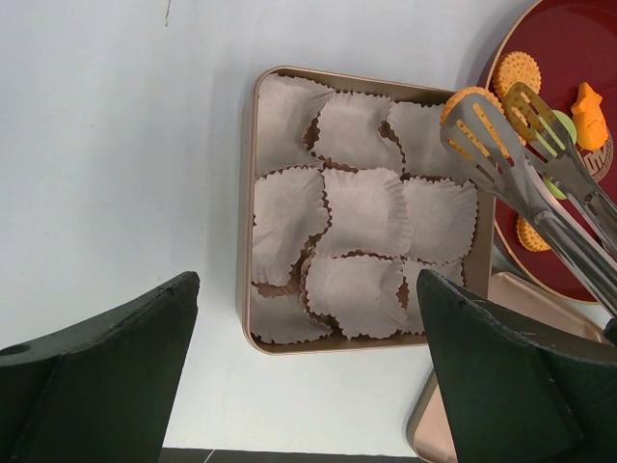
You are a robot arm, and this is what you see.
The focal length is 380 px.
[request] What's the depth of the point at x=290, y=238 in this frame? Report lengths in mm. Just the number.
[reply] 285
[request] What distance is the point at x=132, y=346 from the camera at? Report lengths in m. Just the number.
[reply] 0.095
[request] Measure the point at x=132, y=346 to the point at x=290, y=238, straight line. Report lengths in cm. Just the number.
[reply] 19.4
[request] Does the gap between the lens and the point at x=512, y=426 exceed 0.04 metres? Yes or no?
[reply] yes
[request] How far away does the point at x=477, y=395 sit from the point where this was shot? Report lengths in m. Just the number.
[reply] 0.098
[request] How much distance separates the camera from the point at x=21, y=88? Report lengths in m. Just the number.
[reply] 0.236
